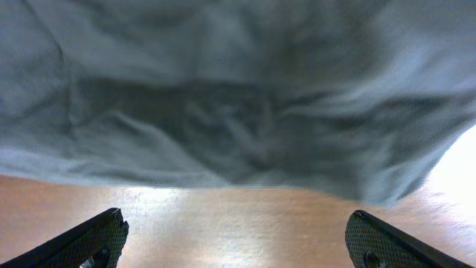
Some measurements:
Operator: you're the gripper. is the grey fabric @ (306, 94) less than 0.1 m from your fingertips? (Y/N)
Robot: Y
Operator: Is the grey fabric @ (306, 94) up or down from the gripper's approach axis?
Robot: up
